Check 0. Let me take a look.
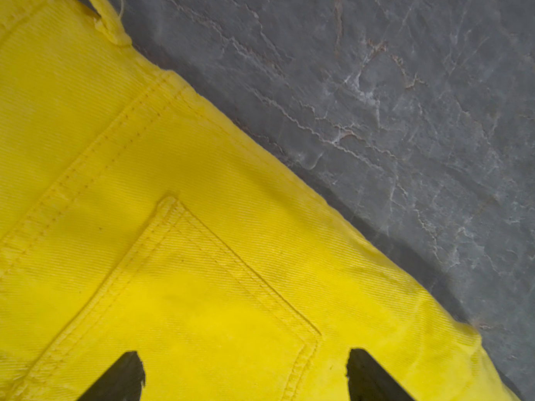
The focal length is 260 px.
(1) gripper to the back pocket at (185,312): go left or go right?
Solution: Left
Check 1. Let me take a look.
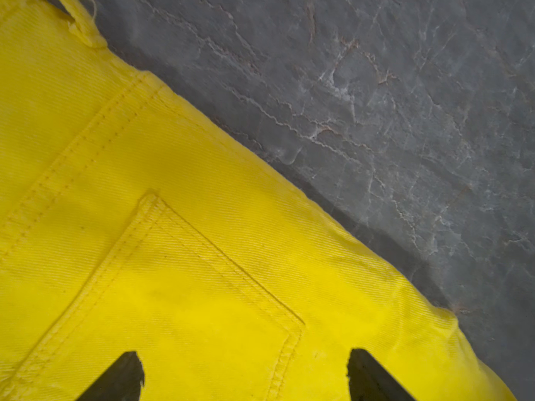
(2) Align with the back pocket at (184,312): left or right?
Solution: Left
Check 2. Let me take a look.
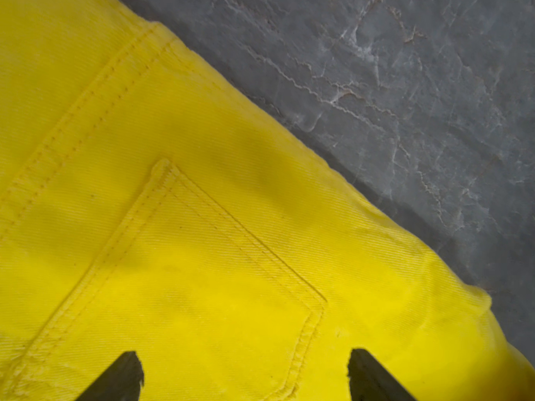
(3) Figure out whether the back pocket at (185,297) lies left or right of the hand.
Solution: Left
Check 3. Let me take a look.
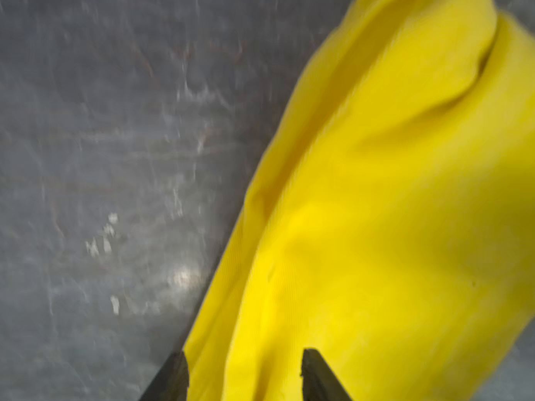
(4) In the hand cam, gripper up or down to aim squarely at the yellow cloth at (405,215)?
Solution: Up
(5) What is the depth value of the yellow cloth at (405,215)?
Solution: Approx. 0.171 m
